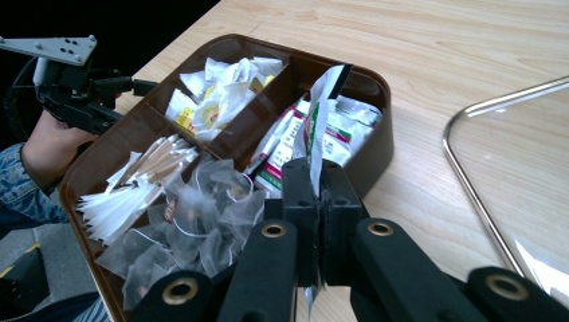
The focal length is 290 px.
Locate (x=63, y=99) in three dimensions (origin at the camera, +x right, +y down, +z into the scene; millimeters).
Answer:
(-252, -71, 331)

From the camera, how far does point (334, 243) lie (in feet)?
0.253

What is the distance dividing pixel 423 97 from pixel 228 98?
7.52 inches

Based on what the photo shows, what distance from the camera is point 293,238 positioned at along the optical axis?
67mm

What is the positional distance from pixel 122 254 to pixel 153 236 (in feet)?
0.083

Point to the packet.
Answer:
(321, 114)

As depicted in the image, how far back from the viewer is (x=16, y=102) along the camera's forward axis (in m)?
0.351

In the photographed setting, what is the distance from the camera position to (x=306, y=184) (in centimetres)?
9.0

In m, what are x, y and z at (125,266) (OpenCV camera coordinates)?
(-0.119, 0.079, 0.219)

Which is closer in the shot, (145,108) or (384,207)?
(384,207)

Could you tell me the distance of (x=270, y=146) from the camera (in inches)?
9.42

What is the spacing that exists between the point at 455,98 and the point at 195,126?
250 millimetres

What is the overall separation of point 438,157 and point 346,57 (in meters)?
0.170

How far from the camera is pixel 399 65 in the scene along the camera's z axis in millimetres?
312

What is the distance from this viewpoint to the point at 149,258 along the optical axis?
0.216m

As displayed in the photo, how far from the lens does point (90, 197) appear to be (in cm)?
29.7

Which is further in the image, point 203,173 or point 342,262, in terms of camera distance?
point 203,173

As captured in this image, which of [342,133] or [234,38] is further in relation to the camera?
[234,38]
